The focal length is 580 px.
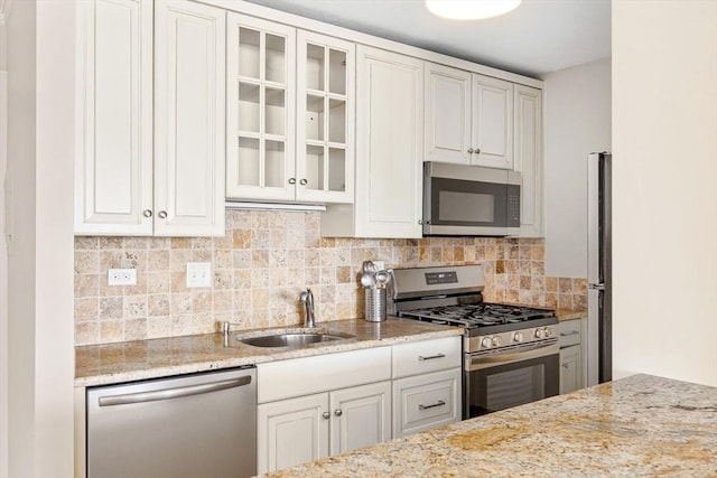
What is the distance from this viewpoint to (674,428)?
3.73 feet

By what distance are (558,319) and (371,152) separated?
1.50m

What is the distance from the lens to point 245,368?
2.25 metres

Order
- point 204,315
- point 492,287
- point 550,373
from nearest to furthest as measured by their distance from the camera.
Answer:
point 204,315, point 550,373, point 492,287

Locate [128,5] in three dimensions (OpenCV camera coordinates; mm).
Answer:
(-907, -923, 2301)

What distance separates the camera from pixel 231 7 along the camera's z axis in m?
2.56

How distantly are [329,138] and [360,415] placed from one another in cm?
135

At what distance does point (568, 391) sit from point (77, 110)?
3.04 metres

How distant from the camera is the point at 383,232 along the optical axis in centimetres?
309

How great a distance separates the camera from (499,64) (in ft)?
12.2

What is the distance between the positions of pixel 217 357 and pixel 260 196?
784mm

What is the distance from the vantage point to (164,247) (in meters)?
2.70

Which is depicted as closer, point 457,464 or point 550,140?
point 457,464

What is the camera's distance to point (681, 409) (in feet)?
4.19

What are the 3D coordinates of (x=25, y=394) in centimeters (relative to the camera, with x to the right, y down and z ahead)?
(-122, 57, 214)

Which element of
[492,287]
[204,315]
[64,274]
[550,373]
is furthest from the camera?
[492,287]

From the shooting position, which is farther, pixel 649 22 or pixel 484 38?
pixel 484 38

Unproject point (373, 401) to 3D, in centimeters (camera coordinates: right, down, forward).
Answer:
(7, 74, 266)

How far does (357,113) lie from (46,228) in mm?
1595

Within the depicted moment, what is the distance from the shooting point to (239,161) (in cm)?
265

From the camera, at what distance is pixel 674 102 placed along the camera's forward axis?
1.59 metres

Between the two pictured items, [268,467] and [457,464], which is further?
[268,467]

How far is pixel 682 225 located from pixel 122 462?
189 cm
